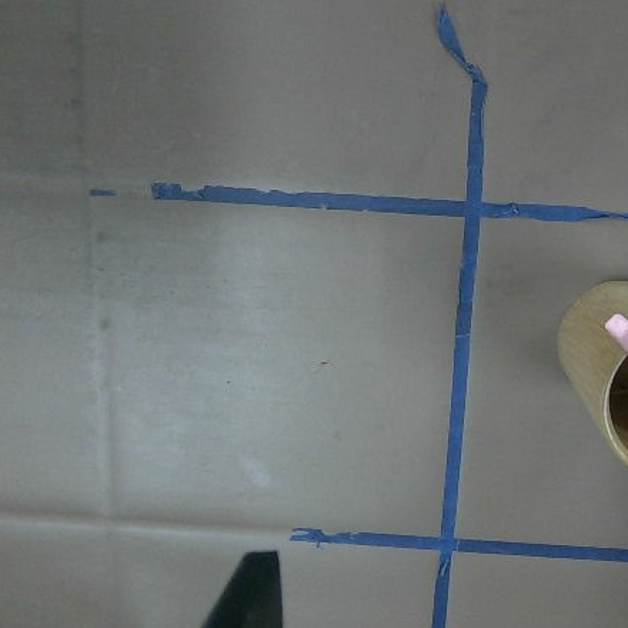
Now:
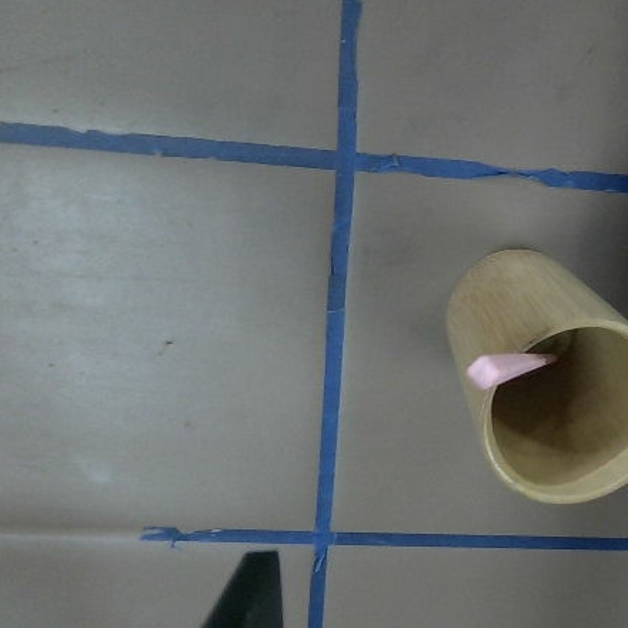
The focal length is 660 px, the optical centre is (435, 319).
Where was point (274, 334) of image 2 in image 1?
[410, 356]
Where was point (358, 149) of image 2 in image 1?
[484, 199]
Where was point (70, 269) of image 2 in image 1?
[250, 301]
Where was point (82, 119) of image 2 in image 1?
[267, 181]
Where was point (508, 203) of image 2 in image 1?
[611, 241]
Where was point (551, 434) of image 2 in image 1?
out of view
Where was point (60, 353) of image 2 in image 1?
[237, 371]
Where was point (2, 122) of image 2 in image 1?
[207, 185]
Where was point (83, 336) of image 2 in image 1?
[256, 357]
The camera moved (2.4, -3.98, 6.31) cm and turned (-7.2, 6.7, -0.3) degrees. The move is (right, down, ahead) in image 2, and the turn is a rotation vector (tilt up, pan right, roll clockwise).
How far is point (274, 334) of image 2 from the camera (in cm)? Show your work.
In image 1: (410, 356)
Lens distortion: small
Without the rotation = (410, 356) rotated by (7.2, -6.7, 0.3) degrees = (332, 272)
Parallax in y = 272 - 334 = -62 px
Pixels from centre = 272 - 319 = -47 px
Depth = (focal length * move down - pixels from centre * move ahead) / parallax = (660 * (-3.98) - (-47) * 6.31) / (-62) = (-2626.8 - (-296.57)) / (-62) = -2330.23 / (-62) = 37.6 cm
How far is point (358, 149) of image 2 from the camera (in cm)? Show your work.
In image 1: (484, 199)
Lens distortion: small
Without the rotation = (484, 199) rotated by (7.2, -6.7, 0.3) degrees = (408, 111)
Parallax in x = 408 - 358 = 50 px
Pixels from centre = 408 - 435 = -27 px
Depth = (focal length * move right - pixels from centre * move ahead) / parallax = (660 * 2.4 - (-27) * 6.31) / 50 = (1584 - (-170.37)) / 50 = 1754.37 / 50 = 35.1 cm
